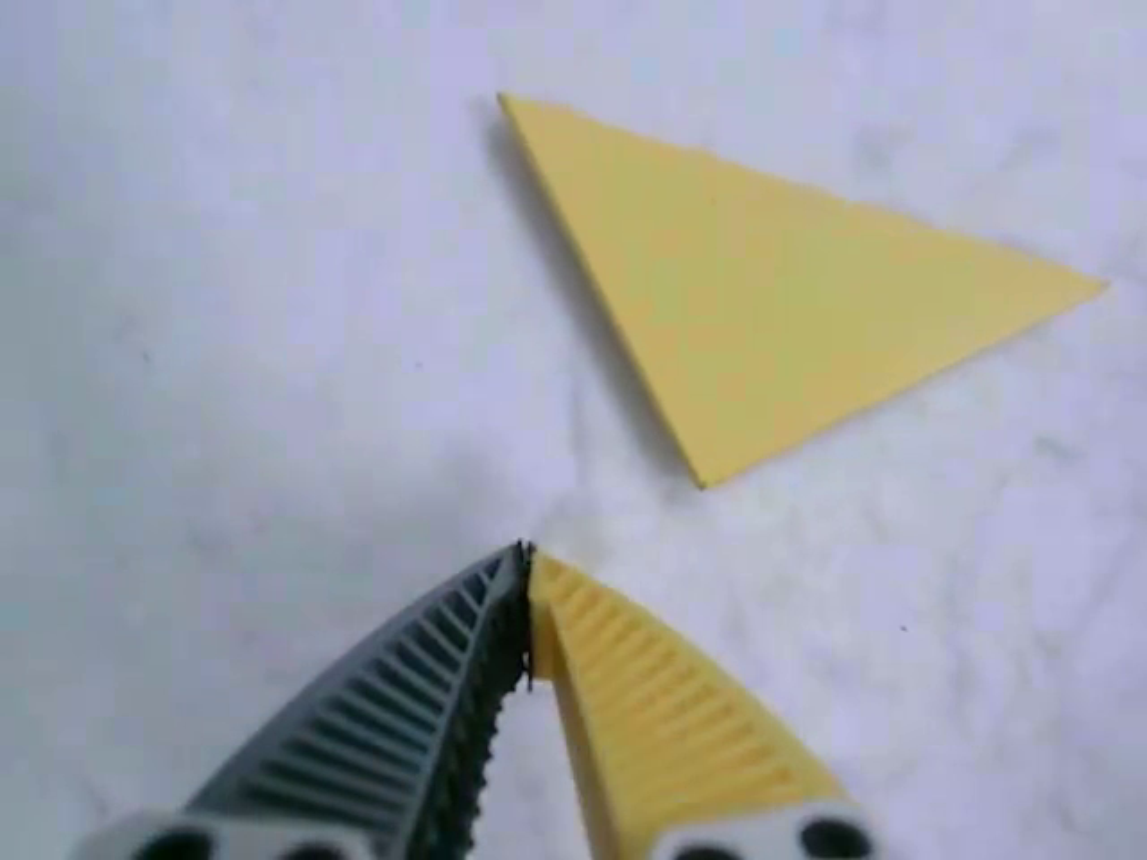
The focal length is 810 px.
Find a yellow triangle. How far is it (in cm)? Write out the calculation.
Position in the image: (775, 305)
Edge pixels: (708, 484), (802, 187)
Span in the image = sqrt((802 - 708)**2 + (484 - 187)**2) = 312 px
Real span ~ 4.8 cm
Depth = focal length * real span / span in the image = 810 * 4.8 / 312 = 12.5 cm
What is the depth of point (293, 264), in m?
0.14
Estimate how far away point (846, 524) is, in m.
0.14
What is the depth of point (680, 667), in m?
0.10
